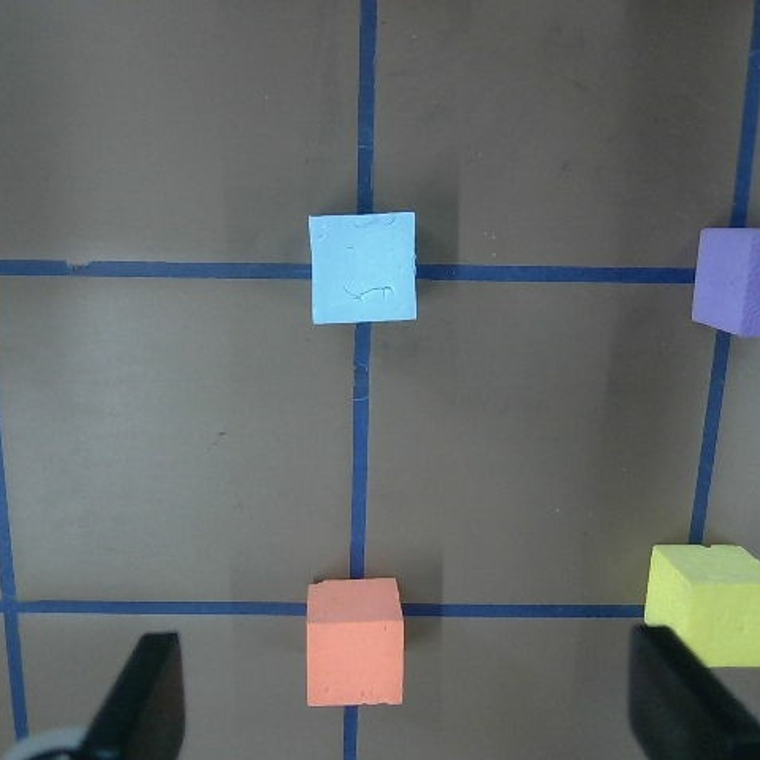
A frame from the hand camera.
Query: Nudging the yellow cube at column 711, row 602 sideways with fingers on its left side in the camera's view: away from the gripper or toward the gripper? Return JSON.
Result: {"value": "away from the gripper"}
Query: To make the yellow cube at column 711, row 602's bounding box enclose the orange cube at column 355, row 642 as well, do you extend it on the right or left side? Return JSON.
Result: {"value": "left"}
